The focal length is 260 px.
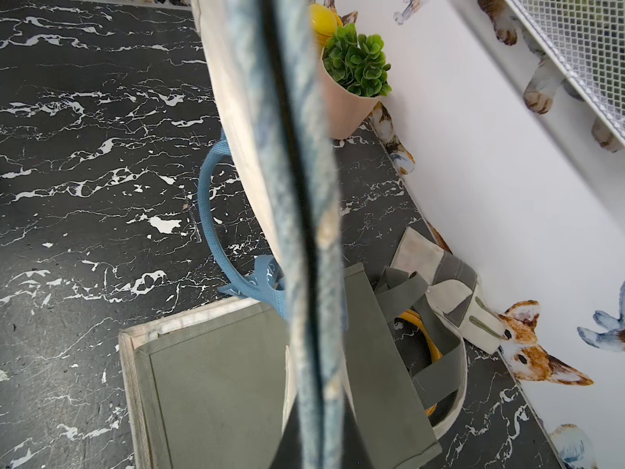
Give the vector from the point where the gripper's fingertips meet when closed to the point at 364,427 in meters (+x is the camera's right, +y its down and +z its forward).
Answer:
(0.062, 0.175, 0.231)

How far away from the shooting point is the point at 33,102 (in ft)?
1.366

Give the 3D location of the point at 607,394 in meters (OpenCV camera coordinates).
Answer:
(0.467, 0.236, 0.390)

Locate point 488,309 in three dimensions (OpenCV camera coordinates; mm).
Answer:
(343, 136, 494)

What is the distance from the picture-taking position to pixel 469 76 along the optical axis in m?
0.449

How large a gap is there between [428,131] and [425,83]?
0.086 m

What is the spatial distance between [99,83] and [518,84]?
0.679 m

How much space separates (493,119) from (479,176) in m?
0.090

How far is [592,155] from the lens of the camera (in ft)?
1.122

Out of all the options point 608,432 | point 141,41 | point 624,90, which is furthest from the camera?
point 141,41

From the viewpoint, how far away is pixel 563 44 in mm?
261

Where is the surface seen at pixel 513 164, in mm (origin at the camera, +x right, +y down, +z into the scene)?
(338, -109, 424)

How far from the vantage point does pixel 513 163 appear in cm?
42.3

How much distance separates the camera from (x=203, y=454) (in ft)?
0.933

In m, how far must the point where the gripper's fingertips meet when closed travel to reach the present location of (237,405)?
0.268

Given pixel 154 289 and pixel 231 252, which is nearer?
pixel 154 289

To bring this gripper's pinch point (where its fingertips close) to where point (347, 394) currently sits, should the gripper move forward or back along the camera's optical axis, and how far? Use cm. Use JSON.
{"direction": "back", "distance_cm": 2.7}

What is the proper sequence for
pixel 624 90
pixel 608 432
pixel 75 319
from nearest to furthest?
pixel 624 90 < pixel 75 319 < pixel 608 432

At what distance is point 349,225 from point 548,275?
0.344 metres

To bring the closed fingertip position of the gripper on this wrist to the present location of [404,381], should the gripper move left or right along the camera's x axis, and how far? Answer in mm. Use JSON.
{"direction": "right", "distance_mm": 123}

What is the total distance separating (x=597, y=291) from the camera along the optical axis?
14.63 inches

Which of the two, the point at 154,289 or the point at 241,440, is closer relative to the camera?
the point at 241,440

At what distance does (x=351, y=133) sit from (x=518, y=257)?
1.274 ft

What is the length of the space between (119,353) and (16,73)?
1.442ft

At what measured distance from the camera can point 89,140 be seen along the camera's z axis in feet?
1.367

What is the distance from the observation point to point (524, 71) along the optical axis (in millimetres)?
385

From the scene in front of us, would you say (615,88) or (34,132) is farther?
(34,132)
